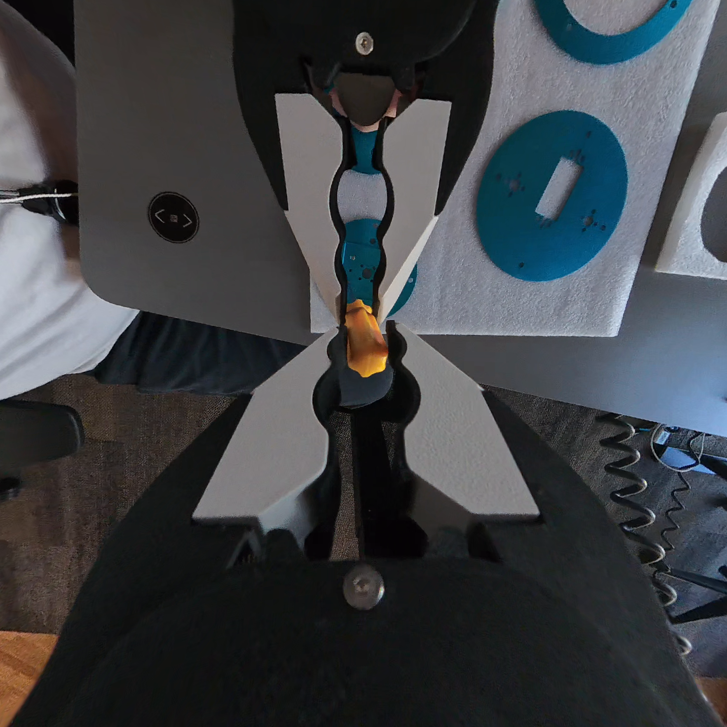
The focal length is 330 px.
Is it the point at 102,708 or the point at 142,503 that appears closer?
the point at 102,708

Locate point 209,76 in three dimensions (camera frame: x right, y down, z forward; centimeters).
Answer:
(-10.0, -18.9, 21.5)

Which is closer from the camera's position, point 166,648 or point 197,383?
point 166,648

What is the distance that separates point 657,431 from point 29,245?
5.406ft

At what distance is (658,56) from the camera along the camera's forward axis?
22.4cm

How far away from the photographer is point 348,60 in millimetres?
113

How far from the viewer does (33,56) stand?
0.239m

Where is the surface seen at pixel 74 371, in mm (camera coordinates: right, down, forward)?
(-331, 9, 389)

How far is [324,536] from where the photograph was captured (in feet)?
4.224

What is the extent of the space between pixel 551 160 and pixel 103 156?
1.051ft

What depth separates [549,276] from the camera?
0.907 ft

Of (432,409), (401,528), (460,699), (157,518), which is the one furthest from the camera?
(401,528)

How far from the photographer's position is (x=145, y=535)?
6.2 cm

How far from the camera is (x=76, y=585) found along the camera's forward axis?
132.8 centimetres

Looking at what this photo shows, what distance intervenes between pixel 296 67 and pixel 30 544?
1795 millimetres

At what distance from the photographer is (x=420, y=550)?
0.586m

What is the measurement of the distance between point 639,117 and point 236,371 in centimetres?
46.6

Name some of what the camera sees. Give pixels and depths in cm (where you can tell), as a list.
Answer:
- round control button (173,216): 24.5 cm
- grey desk (188,131): 22.6 cm
- blue ring (615,45)
- coiled cable (649,518)
- bracket (359,259): 25.9 cm
